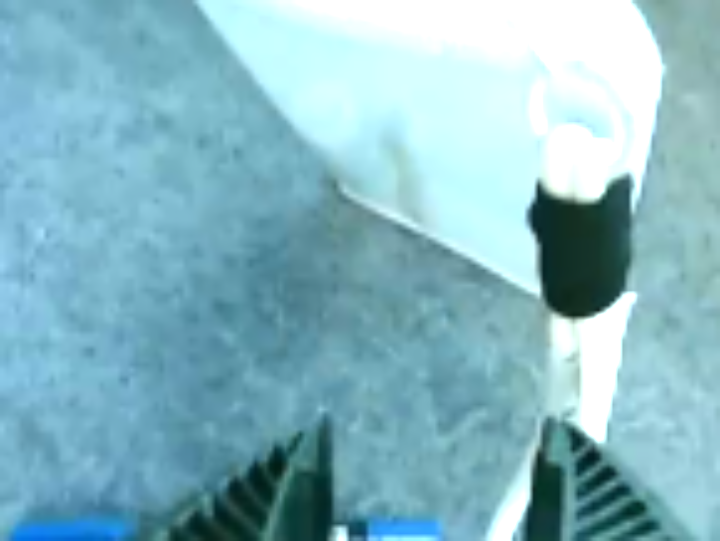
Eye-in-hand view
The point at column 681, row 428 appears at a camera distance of 31.0 cm.
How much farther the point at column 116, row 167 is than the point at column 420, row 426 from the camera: 4.9 cm.
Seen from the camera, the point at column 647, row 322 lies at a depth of 33.2 cm.
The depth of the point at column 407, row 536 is 28.1 cm.
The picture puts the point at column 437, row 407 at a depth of 31.2 cm.
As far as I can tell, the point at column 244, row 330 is 32.4 cm from the camera.
